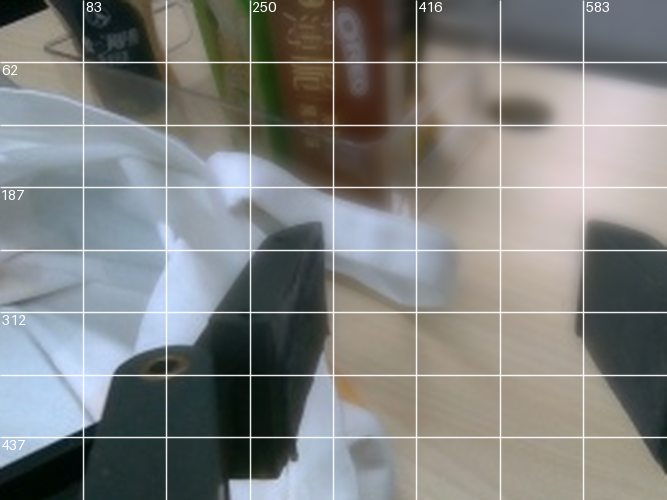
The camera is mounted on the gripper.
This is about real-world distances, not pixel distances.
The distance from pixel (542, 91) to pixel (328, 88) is 24 cm.
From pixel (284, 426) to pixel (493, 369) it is 20 cm.
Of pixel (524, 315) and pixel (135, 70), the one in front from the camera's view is pixel (524, 315).
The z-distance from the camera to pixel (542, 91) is 42 cm.
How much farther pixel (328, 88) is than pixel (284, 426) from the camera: 19 cm.
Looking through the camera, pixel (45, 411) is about 27 cm away.
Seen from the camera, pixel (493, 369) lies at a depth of 26 cm.
